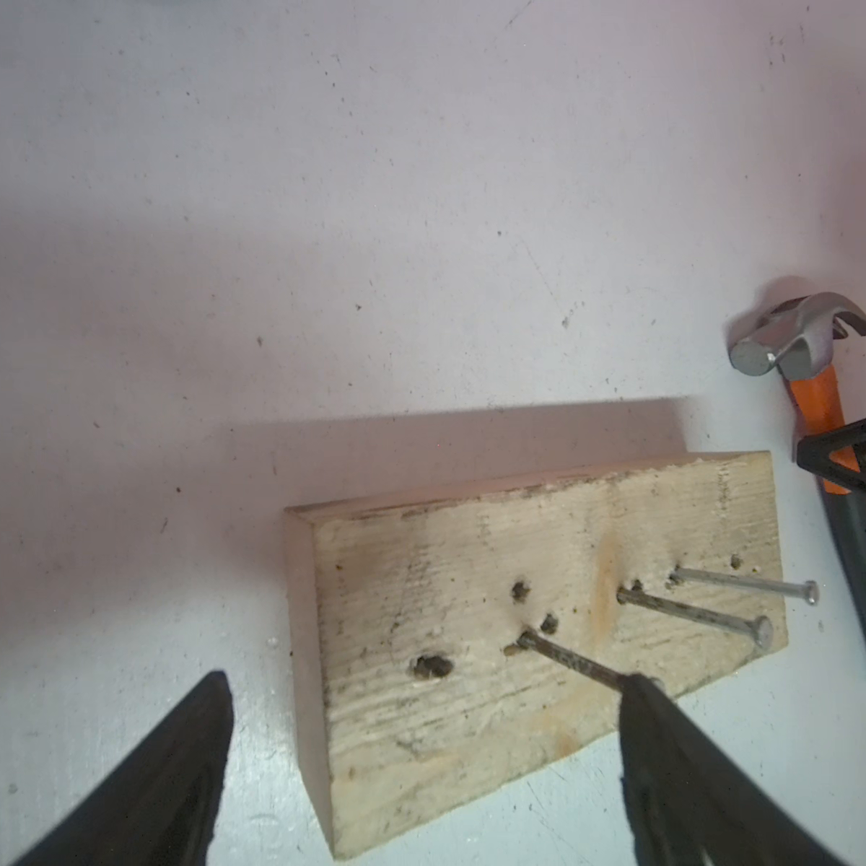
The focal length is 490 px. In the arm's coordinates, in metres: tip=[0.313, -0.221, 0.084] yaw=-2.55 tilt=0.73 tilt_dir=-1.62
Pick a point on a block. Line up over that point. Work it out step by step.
Block: at (473, 721)
Spot straight below the gripper: (359, 649)
Offset right in the picture ≈ 0.034 m
Offset up in the picture ≈ -0.024 m
Picture right, in the arm's axes = (cos(yaw), sin(yaw)) = (cos(-2.55), sin(-2.55)) = (-0.830, -0.558)
Picture up, in the arm's axes = (-sin(yaw), cos(yaw)) = (0.558, -0.830)
Move = offset right × picture right + offset up × picture up = 0.034 × (-0.830, -0.558) + (-0.024) × (0.558, -0.830) = (-0.042, 0.001) m
Goal = tip + move = (0.313, -0.221) + (-0.042, 0.001) = (0.271, -0.220) m
Length of the move = √((-0.042)² + 0.001²) = 0.042 m
Lined up to begin with (within 0.02 m)? 0.042 ≥ 0.02, so no
